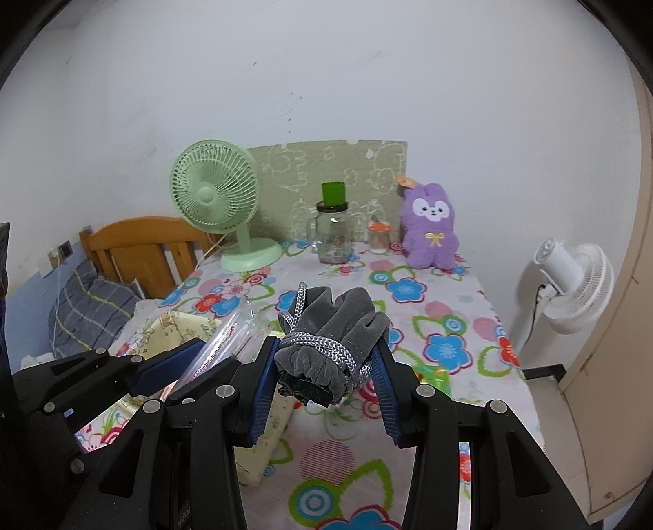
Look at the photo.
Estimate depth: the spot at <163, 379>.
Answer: 11.0 cm.
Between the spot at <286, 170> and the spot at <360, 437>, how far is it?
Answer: 63.0 cm.
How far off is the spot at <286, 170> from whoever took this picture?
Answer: 63.1 cm.
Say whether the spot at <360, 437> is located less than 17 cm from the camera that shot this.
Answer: No.
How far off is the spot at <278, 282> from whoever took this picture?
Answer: 53.7 cm.
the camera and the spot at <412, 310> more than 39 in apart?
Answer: No.
